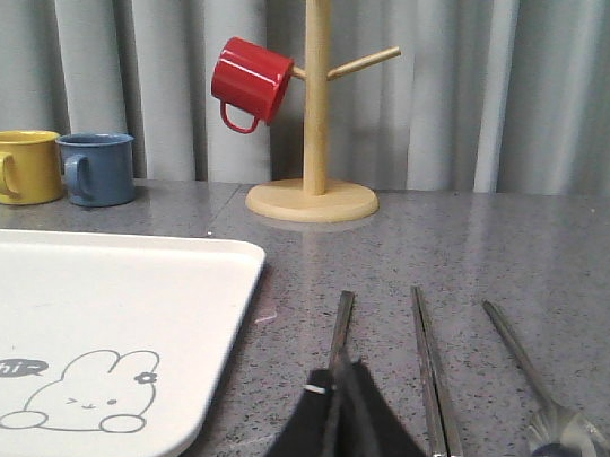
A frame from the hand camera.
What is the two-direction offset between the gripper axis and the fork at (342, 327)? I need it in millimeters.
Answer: 3 mm to the right, 95 mm down
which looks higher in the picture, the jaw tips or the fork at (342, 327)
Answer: the fork at (342, 327)
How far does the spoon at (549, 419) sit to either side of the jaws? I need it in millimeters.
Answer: 103 mm to the right
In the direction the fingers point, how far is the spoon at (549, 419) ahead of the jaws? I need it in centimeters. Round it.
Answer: 13 cm
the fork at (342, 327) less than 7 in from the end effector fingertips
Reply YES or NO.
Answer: NO
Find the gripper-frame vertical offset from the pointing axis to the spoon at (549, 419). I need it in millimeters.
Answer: 99 mm down
